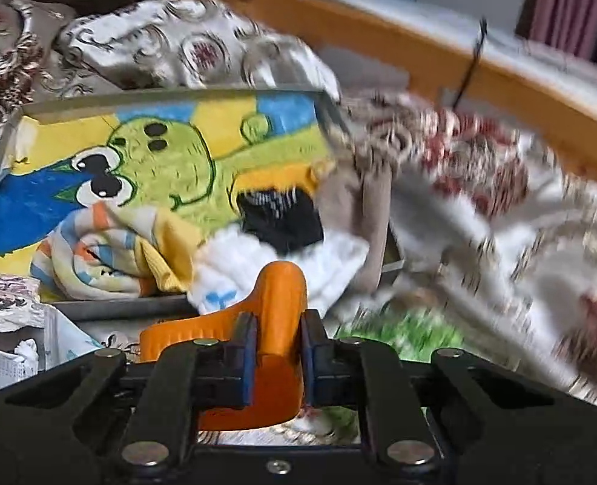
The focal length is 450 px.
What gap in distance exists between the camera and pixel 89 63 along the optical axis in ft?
1.926

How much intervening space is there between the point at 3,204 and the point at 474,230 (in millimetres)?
437

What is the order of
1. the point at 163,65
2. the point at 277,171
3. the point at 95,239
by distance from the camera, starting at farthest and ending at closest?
the point at 163,65, the point at 277,171, the point at 95,239

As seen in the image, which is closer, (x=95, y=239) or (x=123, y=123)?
(x=95, y=239)

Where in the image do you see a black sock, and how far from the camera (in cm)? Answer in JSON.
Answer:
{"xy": [283, 214], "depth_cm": 33.6}

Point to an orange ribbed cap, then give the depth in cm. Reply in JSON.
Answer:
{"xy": [277, 311], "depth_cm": 13.4}

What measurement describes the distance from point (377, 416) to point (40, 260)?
0.317m

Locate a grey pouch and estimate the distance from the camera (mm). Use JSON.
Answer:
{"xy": [371, 208], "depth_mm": 355}

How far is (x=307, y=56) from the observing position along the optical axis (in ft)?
1.913

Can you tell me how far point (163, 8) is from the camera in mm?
593

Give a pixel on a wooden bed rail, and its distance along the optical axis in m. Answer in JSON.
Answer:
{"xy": [516, 93], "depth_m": 0.485}

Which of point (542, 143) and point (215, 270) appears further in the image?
point (542, 143)

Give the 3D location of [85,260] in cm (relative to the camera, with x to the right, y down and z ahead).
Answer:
(-15.1, 1.5, 29.3)

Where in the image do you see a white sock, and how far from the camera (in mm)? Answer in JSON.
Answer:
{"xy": [228, 265], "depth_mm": 304}

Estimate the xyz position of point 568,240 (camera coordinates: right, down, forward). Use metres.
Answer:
(0.300, 0.003, 0.436)

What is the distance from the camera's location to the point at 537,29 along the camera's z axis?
228.1cm

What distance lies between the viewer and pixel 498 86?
49.3cm

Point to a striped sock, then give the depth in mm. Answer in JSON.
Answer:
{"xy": [105, 250], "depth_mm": 299}

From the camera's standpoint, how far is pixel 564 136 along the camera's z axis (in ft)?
1.548

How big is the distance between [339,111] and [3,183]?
1.181 feet

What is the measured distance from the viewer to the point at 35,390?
7.3cm

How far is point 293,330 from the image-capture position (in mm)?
131

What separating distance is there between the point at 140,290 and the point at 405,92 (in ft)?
1.404
